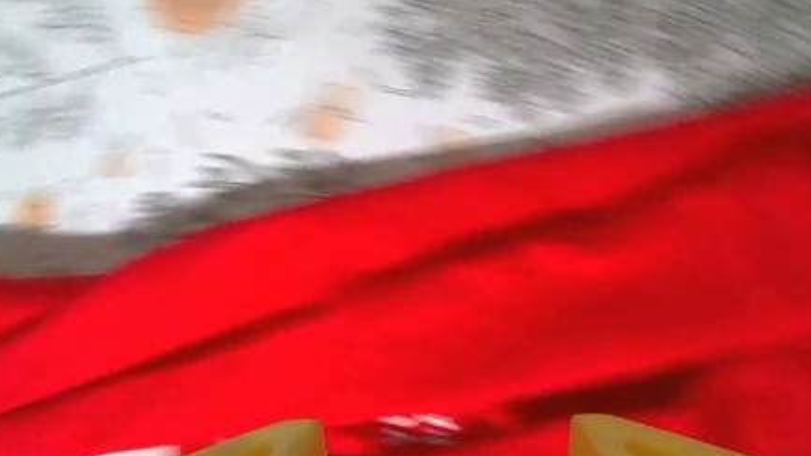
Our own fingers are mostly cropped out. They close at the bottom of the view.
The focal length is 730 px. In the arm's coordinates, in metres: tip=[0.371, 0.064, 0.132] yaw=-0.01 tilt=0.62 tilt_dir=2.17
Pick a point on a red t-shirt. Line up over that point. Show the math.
Red t-shirt: at (452, 287)
Spot straight below the gripper: (602, 323)
Gap right in the picture ≈ -0.043 m
Gap up in the picture ≈ 0.010 m
Picture right, in the arm's axes = (cos(yaw), sin(yaw)) = (cos(-0.01), sin(-0.01)) = (1.000, -0.010)
Picture up, in the arm's axes = (-sin(yaw), cos(yaw)) = (0.010, 1.000)
Move = gap right * picture right + gap up * picture up = -0.043 * (1.000, -0.010) + 0.010 * (0.010, 1.000) = (-0.043, 0.010) m
Target = tip + move = (0.371, 0.064) + (-0.043, 0.010) = (0.328, 0.074) m
Distance to move = sqrt((-0.043)^2 + 0.010^2) = 0.044 m
Lined up before moving (within 0.02 m)? 0.044 >= 0.02, so no
